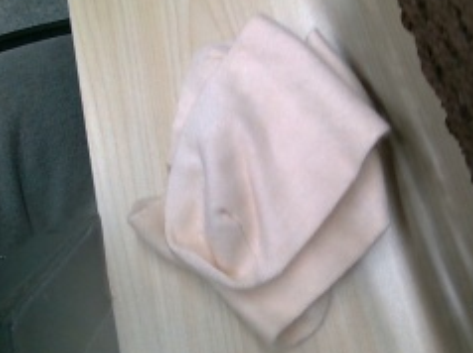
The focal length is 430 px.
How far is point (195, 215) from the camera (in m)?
0.188
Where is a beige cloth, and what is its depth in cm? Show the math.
Location: (269, 217)
Edges: (201, 275), (344, 65)
Size in the image = sqrt((344 - 201)^2 + (275 - 65)^2) = 254 px
Actual size: about 10.9 cm
Depth = focal length * actual size / size in the image = 430 * 10.9 / 254 = 18.5 cm
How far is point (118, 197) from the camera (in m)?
0.209
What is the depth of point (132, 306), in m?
0.195
